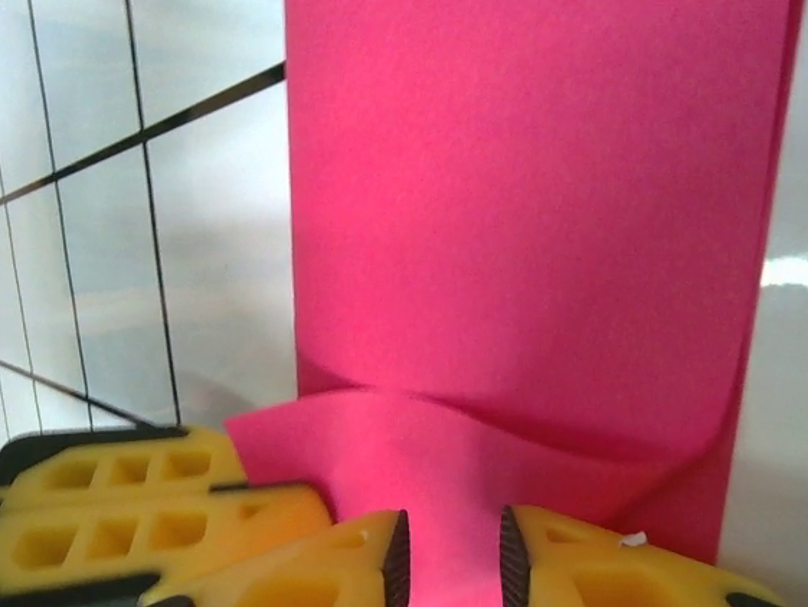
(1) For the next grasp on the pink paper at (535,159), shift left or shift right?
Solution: right
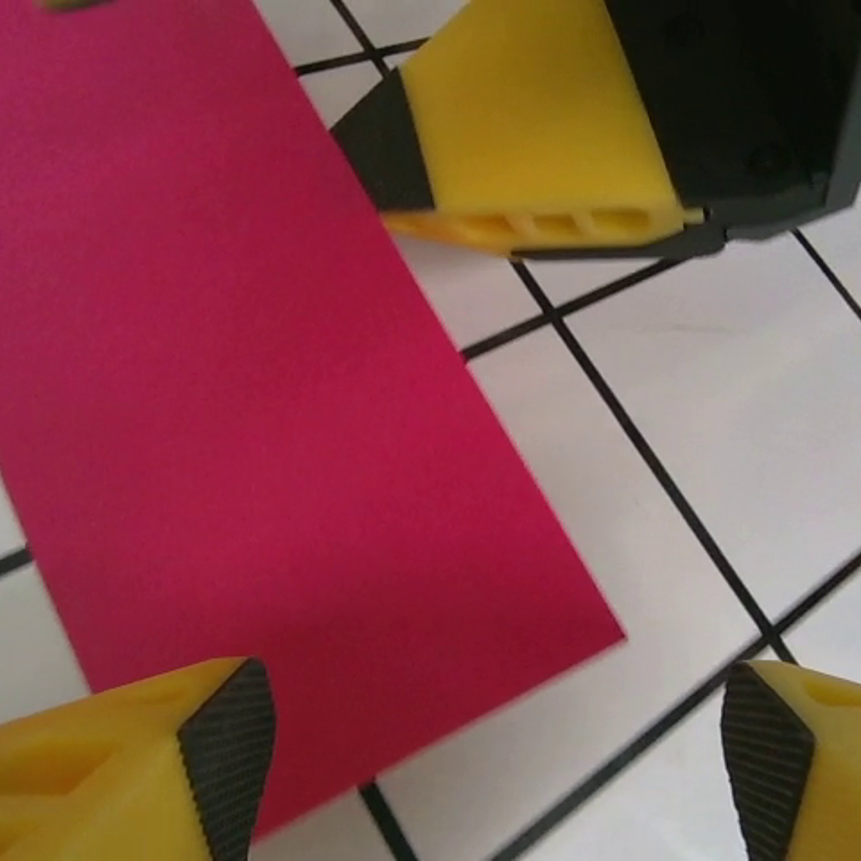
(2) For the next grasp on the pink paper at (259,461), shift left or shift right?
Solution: left
